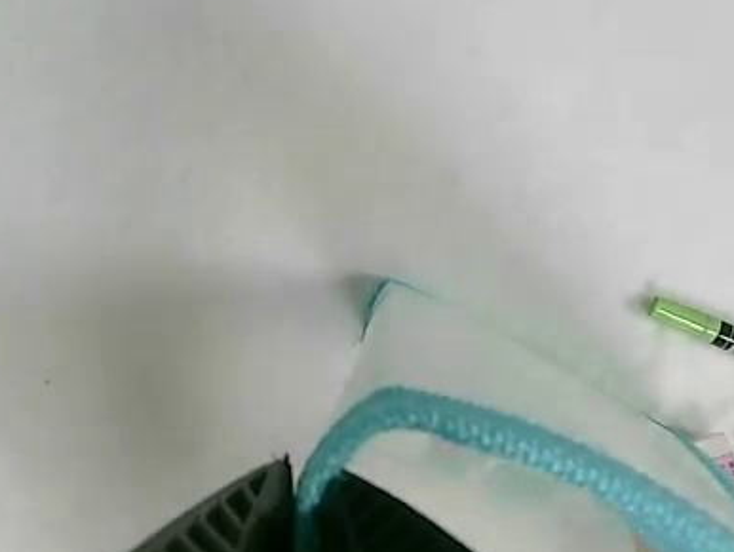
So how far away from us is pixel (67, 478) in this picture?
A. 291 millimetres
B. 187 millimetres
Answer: A. 291 millimetres
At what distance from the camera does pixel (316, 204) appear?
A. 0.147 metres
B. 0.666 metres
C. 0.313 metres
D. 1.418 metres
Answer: C. 0.313 metres
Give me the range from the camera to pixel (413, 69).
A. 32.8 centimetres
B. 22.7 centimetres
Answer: A. 32.8 centimetres
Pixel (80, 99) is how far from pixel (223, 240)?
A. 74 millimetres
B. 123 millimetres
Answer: A. 74 millimetres
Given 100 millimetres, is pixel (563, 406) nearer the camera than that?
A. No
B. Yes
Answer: A. No
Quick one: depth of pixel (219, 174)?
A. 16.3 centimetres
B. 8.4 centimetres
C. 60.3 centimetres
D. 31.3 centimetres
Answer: D. 31.3 centimetres
